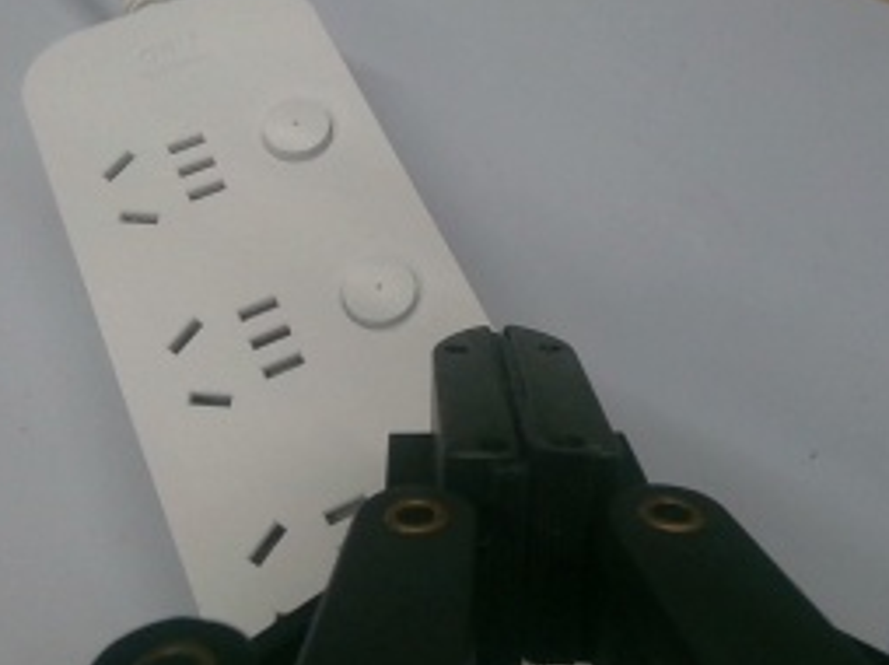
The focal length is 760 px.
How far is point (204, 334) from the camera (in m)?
0.138
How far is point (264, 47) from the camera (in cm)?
16.5
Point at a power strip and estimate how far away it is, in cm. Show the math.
Pixel: (201, 292)
Edges: (110, 351), (437, 236)
Span in pixels = √((437 - 110)² + (351 - 236)²) = 347 px
Actual span ≈ 6.4 cm
Distance from the camera = focal length × actual span / span in pixels = 760 × 6.4 / 347 = 14.0 cm
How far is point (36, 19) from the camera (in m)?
0.204
